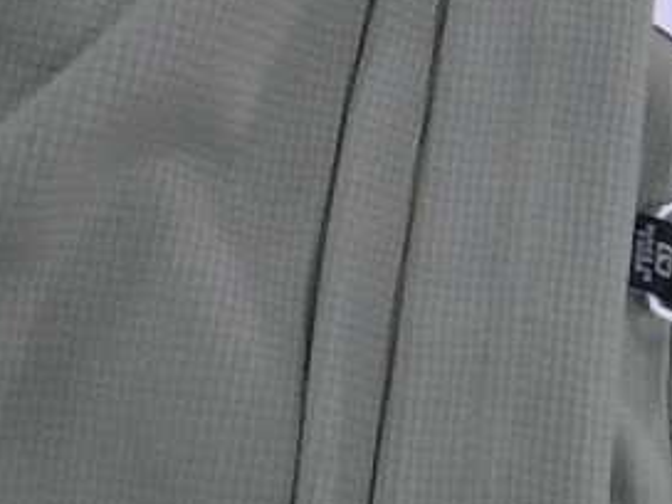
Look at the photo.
Along the camera's viewing axis, the surface at <416, 186> is 203 millimeters out.
The estimated depth of the surface at <616, 221> from the camera is 204 millimeters.
The surface at <260, 122> is at a depth of 198 millimeters.
Of the surface at <124, 347> and the surface at <646, 65>, the one nearer the lens is the surface at <124, 347>.
The surface at <401, 45> has a depth from the camera of 208 millimeters.
